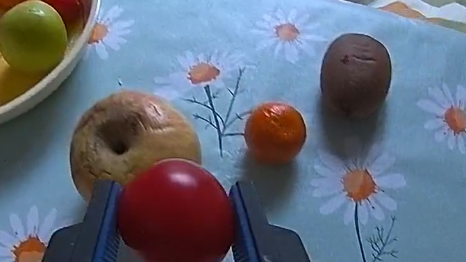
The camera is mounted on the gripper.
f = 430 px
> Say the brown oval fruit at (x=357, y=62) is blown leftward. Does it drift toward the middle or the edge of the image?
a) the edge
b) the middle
b)
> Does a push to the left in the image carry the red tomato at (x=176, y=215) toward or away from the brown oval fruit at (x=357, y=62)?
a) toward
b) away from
b)
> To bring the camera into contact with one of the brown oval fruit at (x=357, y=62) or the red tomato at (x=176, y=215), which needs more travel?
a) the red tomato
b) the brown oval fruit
b)
